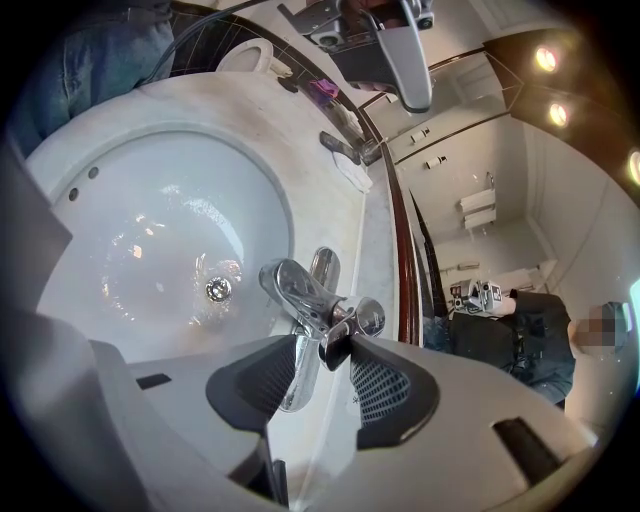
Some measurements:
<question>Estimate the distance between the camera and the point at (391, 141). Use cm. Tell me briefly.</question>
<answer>98.2 cm from the camera.</answer>
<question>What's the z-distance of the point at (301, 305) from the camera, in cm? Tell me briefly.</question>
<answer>Maybe 12.1 cm.</answer>
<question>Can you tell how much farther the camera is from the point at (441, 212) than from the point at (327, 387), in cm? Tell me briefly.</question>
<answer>Roughly 105.3 cm.</answer>
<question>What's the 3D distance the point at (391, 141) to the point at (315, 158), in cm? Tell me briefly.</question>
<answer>roughly 108.5 cm</answer>
